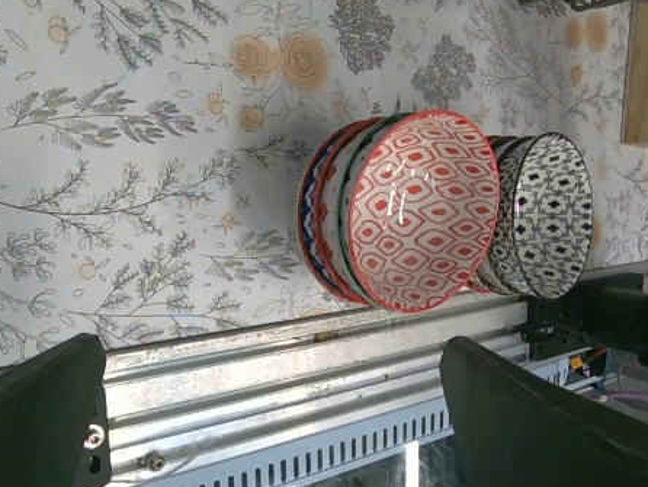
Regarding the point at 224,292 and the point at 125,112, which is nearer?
the point at 125,112

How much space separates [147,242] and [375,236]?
14.6cm

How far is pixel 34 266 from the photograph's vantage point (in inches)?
12.10

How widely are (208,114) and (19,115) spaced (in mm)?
112

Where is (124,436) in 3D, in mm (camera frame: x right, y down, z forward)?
(-126, 122, 343)

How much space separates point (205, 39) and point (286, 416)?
0.266 metres

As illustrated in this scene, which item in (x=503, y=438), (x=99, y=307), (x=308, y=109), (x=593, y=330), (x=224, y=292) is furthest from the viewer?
(x=593, y=330)

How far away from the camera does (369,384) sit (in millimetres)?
456

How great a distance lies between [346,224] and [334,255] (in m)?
0.024

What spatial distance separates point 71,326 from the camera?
0.321 meters

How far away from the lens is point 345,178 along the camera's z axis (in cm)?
31.0

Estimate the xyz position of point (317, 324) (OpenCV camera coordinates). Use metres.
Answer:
(-0.005, 0.061, 0.423)

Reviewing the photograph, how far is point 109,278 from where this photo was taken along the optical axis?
33.2 cm

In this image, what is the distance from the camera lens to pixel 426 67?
0.467 meters

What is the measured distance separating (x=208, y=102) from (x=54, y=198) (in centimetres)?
11.3

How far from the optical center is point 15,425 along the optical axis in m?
0.095

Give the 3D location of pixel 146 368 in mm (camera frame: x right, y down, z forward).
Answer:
(-113, 80, 349)

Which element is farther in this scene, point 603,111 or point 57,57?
point 603,111

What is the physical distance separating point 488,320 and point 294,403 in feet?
0.717

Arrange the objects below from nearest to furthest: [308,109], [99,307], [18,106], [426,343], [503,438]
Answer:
1. [503,438]
2. [18,106]
3. [99,307]
4. [308,109]
5. [426,343]

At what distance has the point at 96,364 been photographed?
0.460 ft

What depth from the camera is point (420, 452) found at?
1.627 ft

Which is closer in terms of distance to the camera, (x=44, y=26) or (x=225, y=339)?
(x=44, y=26)
